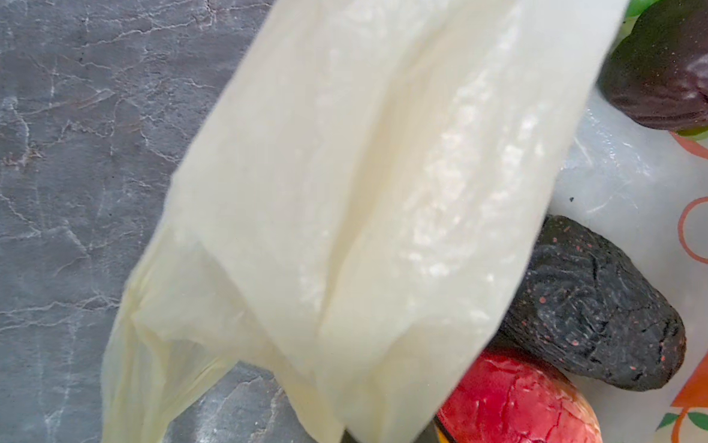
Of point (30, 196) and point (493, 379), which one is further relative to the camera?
point (30, 196)

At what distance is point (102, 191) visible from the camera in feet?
0.563

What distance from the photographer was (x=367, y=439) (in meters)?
0.074

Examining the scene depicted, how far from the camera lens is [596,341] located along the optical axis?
0.455 ft

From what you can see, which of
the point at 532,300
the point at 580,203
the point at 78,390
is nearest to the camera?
the point at 532,300

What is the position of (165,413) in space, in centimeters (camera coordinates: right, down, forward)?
(-6.8, 6.4, 16.7)

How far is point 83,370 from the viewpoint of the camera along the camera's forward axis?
0.169m

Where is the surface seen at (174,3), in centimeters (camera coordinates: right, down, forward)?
(-8.0, -9.1, 17.7)

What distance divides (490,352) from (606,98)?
5.39 inches

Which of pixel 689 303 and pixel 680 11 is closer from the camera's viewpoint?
pixel 680 11

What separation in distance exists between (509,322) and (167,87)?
0.541 ft

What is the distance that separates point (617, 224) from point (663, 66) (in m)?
0.073

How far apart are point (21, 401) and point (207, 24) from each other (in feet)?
0.497

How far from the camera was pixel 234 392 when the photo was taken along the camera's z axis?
17.3 centimetres

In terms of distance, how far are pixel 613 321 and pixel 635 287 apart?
0.051 feet

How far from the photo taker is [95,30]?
0.571ft

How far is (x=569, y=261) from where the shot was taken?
0.455 feet

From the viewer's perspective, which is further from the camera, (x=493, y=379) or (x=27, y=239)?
(x=27, y=239)

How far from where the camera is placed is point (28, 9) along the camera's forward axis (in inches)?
6.76

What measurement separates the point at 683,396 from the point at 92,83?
265 mm

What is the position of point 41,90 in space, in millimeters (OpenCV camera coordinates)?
(-126, -51, 171)

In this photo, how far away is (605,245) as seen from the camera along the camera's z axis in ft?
0.469

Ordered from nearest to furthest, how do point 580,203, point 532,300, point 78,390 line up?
point 532,300 < point 78,390 < point 580,203
